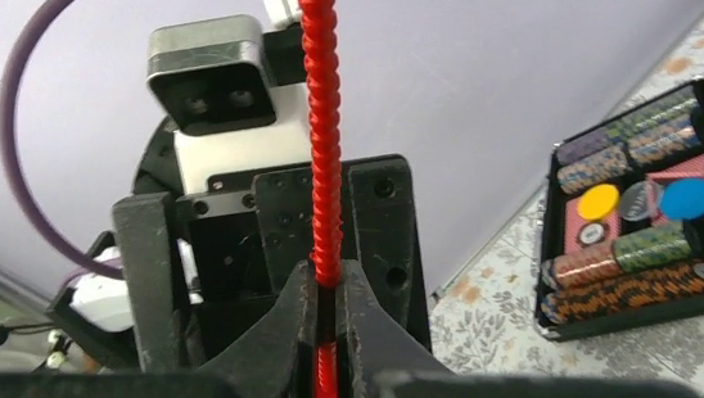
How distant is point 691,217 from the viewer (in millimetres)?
551

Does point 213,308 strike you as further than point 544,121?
No

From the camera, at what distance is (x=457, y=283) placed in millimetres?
819

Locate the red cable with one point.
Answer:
[321,78]

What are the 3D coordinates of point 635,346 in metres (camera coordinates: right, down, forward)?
(0.272, 0.142, 0.542)

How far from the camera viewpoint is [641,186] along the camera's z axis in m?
0.627

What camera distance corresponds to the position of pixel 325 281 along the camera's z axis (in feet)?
0.409

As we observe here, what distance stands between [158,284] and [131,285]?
0.034 feet

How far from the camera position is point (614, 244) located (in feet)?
1.897

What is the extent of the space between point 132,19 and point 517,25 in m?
0.528

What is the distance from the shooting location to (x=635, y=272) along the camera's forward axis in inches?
21.79

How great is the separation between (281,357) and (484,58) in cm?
79.2

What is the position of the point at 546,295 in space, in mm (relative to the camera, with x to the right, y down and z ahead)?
(213, 106, 616)

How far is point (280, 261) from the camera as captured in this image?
0.719ft

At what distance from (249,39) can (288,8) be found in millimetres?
20

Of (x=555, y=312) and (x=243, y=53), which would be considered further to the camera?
(x=555, y=312)

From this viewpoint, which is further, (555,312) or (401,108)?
(401,108)

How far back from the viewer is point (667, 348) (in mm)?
517
